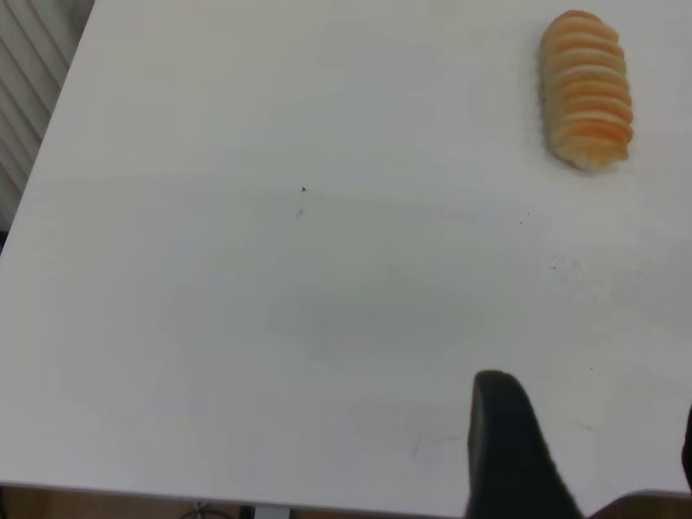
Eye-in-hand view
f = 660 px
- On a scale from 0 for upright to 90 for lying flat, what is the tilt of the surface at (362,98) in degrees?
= 90
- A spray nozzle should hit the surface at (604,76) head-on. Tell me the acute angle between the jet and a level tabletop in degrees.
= 78
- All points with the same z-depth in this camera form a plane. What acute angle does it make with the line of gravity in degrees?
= 62
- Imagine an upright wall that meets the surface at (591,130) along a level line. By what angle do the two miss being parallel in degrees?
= 73
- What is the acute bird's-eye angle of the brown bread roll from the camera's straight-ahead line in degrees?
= 6
